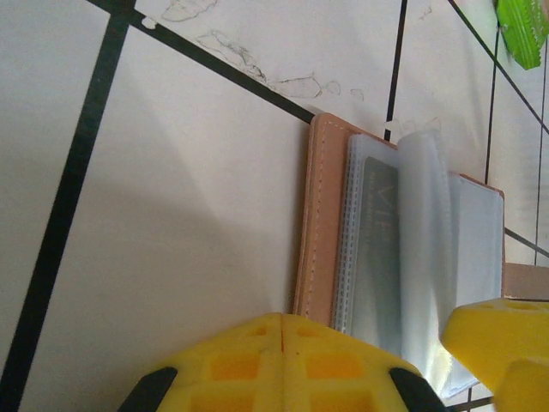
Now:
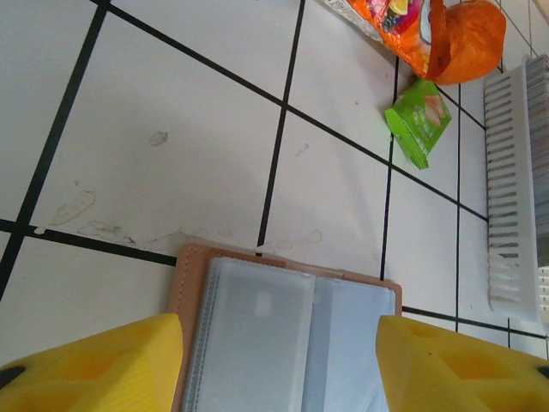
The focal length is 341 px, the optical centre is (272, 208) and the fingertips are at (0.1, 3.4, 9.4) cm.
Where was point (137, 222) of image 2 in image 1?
[267, 50]
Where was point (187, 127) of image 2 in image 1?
out of view
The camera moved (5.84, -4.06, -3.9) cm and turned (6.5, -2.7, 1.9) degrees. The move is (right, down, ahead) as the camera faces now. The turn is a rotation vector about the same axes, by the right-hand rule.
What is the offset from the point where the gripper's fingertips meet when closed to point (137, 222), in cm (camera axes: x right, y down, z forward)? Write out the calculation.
In image 1: (267, 50)
Lens distortion: small
With the camera's turn undone = (267, 50) rotated by (-6.5, 2.7, -1.9) degrees = (279, 95)
Shift in x = 279 - 137 = 142 px
Pixels from centre = 279 - 272 = 7 px
Depth = (focal length * move right - pixels from centre * move ahead) / shift = (341 * 5.84 - 7 * (-3.9)) / 142 = (1991.44 - (-27.3)) / 142 = 2018.74 / 142 = 14.2 cm
Right of the camera = (x - centre x) * depth / focal length = (137 - 272) * 14.2 / 341 = -5.6 cm
Down from the camera = (y - centre y) * depth / focal length = (222 - 208) * 14.2 / 341 = 0.6 cm
From the fingertips = (right, down, depth) - fingertips = (-5.6, 0.6, 14.2) - (0.1, 3.4, 9.4) = (-5.7, -2.8, 4.8) cm
Between the fingers? no
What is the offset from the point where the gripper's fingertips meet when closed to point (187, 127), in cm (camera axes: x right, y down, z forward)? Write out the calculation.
In image 1: out of view, so can't triangulate
Depth by eye ~ 16.0 cm
Right of the camera = (x - centre x) * depth / focal length = (187 - 272) * 16.0 / 341 = -4.0 cm
Down from the camera = (y - centre y) * depth / focal length = (127 - 208) * 16.0 / 341 = -3.8 cm
From the fingertips = (right, down, depth) - fingertips = (-4.0, -3.8, 16.0) - (0.1, 3.4, 9.4) = (-4.1, -7.2, 6.6) cm
Between the fingers? no
